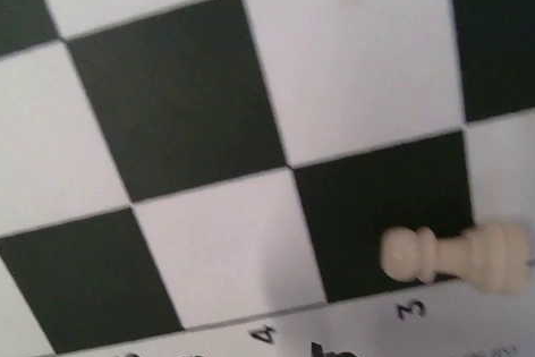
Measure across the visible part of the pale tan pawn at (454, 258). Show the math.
Real span ≈ 3.1 cm
Endpoints: (381, 258), (527, 258)
Span in the image = 527 - 381 = 146 px
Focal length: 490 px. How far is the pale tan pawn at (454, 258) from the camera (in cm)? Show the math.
Depth = focal length · real span / span in the image = 490 · 3.1 / 146 = 10.4 cm
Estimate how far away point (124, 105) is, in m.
0.101
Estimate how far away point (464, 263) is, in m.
0.107
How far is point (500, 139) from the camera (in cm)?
10.1
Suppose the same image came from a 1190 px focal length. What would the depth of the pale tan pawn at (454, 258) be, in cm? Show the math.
Depth = focal length · real span / span in the image = 1190 · 3.1 / 146 = 25.3 cm
